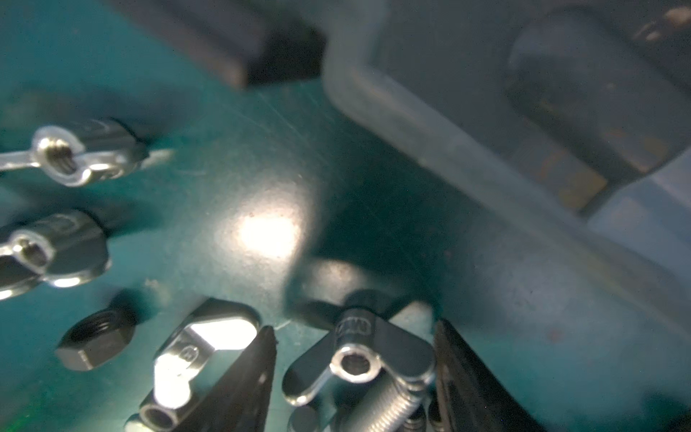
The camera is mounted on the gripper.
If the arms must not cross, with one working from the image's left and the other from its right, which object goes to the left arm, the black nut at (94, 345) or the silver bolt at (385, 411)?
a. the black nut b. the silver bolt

a. the black nut

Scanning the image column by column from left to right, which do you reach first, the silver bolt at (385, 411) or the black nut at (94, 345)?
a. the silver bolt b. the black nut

b. the black nut

